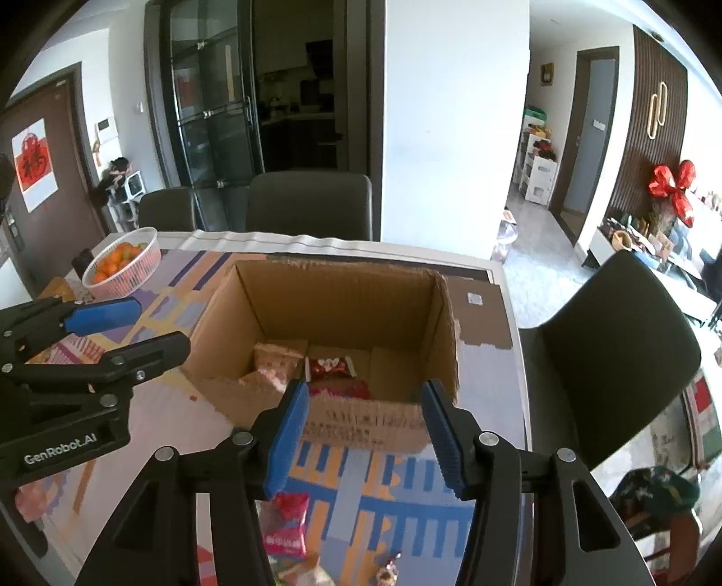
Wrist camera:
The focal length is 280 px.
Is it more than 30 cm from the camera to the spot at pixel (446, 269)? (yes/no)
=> Yes
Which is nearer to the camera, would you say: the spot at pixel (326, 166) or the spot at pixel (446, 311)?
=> The spot at pixel (446, 311)
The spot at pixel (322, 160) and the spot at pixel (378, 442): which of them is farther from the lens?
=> The spot at pixel (322, 160)
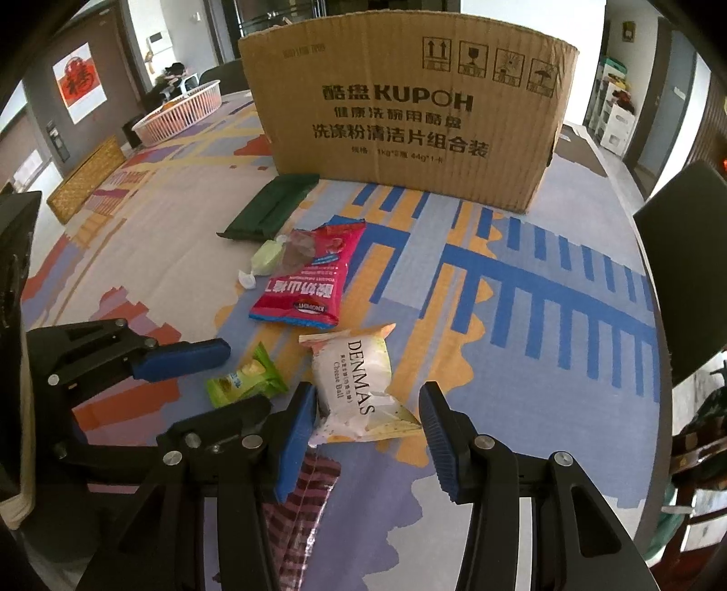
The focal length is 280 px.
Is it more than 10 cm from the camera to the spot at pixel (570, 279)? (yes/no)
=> Yes
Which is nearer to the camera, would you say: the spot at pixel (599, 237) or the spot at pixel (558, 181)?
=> The spot at pixel (599, 237)
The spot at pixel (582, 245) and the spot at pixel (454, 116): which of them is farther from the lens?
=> The spot at pixel (582, 245)
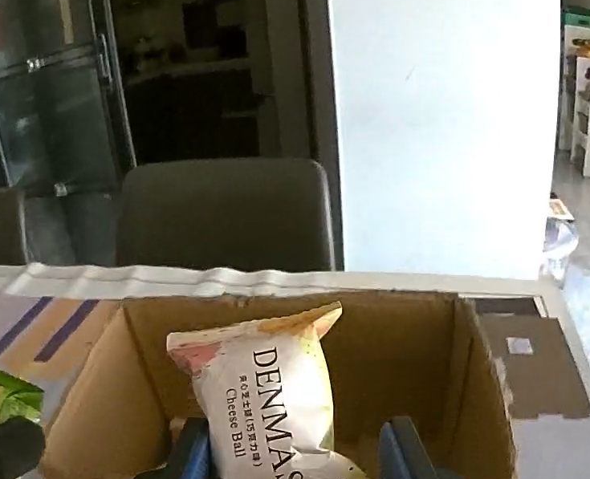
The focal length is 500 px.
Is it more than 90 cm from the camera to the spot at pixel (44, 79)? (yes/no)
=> Yes
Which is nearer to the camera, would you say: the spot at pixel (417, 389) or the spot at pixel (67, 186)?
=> The spot at pixel (417, 389)
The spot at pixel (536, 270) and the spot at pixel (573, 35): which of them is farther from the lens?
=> The spot at pixel (573, 35)
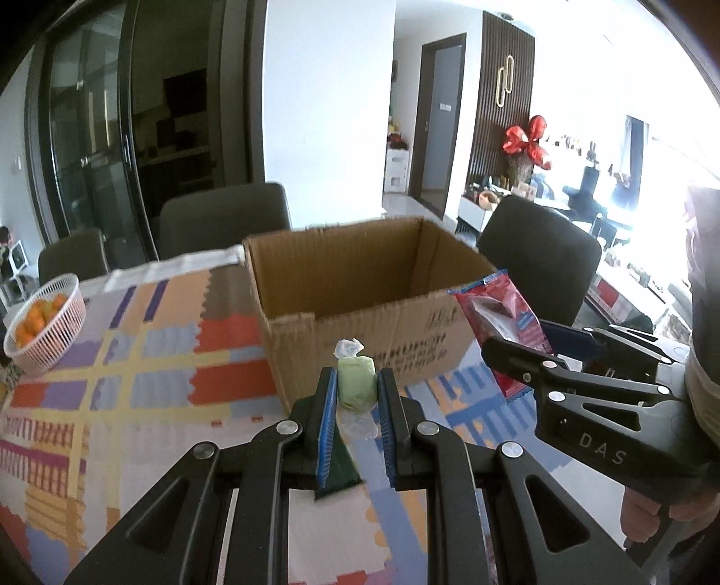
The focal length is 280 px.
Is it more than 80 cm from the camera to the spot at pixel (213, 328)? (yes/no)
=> No
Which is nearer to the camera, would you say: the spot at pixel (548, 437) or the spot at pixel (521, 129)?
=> The spot at pixel (548, 437)
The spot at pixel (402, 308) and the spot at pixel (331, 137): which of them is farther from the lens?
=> The spot at pixel (331, 137)
